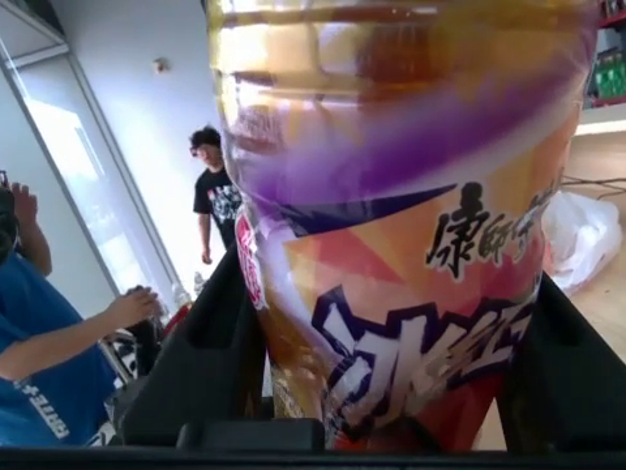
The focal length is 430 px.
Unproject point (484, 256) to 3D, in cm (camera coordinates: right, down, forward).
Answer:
(2.7, 0.3, 6.6)

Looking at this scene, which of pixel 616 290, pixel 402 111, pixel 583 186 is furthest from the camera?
pixel 583 186

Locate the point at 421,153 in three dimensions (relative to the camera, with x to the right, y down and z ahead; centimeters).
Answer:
(1.5, -1.1, 5.7)

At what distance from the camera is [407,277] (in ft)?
0.213

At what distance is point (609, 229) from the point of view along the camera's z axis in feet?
1.808

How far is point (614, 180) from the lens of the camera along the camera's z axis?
0.797 meters

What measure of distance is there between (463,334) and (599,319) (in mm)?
534

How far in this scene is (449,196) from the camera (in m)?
0.060

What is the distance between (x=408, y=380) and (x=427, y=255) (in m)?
0.026

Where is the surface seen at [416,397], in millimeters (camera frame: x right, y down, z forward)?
(19, 30, 78)

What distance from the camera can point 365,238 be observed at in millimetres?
63

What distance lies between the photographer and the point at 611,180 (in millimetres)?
868

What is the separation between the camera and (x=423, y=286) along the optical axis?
2.59 inches

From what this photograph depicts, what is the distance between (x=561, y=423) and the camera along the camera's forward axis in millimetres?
64

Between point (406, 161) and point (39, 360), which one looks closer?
point (406, 161)

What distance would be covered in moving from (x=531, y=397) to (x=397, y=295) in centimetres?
3.4

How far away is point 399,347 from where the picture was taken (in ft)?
0.234

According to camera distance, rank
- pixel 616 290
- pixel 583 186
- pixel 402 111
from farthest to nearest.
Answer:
pixel 583 186 → pixel 616 290 → pixel 402 111

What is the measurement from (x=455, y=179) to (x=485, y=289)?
21 mm

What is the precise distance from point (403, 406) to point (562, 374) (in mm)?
29

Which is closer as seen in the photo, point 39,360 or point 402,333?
point 402,333

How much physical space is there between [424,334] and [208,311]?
4.5 cm

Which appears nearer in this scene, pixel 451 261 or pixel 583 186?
pixel 451 261
